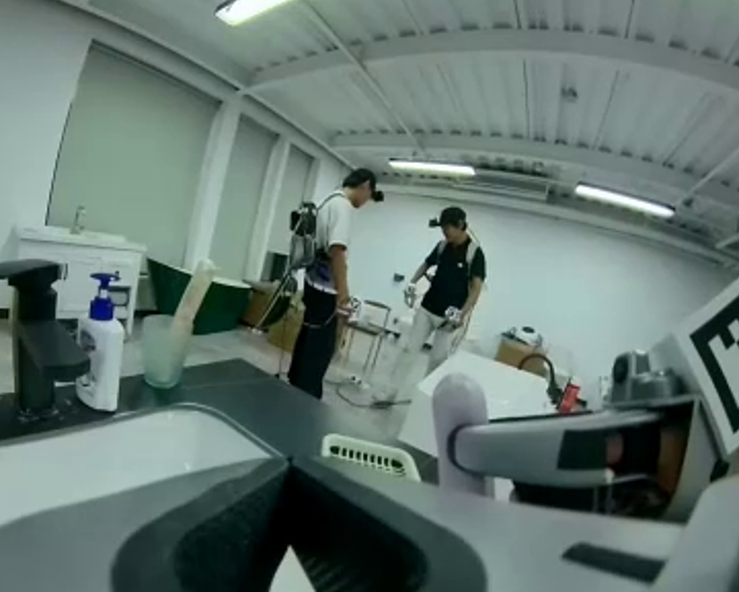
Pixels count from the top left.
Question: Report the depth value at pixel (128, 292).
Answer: About 1.97 m from the camera.

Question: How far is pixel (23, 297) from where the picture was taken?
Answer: 0.18 m from the camera.

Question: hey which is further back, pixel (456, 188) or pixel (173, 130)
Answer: Pixel (456, 188), I'd say.

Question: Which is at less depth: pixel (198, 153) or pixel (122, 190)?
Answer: Pretty sure it's pixel (122, 190).

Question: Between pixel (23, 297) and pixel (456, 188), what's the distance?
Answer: approx 4.73 m

